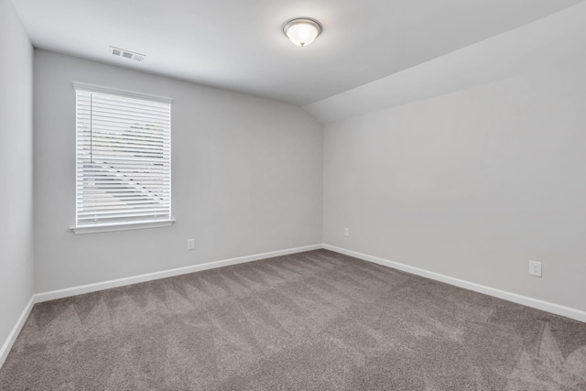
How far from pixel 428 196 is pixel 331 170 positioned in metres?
1.72

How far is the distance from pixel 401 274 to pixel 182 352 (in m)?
2.72

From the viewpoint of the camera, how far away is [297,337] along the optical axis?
2160 mm

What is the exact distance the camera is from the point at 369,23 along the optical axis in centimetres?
228

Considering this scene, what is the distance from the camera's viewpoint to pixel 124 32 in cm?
244

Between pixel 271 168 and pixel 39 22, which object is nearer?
pixel 39 22

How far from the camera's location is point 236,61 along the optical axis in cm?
300

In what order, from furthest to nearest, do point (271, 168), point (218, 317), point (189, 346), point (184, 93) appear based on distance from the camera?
point (271, 168) → point (184, 93) → point (218, 317) → point (189, 346)

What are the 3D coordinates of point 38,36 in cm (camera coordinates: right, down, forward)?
(-220, -138, 250)

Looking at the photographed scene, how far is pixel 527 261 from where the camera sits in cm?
275

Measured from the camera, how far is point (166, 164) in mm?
3480

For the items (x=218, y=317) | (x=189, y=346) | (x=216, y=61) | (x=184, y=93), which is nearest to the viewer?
(x=189, y=346)

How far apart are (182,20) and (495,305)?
3713mm

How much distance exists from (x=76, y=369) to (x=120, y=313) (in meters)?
0.79

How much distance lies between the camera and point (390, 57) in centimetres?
288

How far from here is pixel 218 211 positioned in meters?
3.92

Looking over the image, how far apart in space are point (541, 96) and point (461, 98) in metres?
0.72

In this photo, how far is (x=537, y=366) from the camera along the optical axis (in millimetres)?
1818

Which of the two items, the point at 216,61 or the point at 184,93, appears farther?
the point at 184,93

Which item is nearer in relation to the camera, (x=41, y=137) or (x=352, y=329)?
(x=352, y=329)

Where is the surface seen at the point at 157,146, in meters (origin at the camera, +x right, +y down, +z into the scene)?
(-1.60, -0.59, 3.43)

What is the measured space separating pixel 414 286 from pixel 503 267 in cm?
88

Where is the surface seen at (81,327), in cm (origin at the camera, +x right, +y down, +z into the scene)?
(-169, 106, 231)
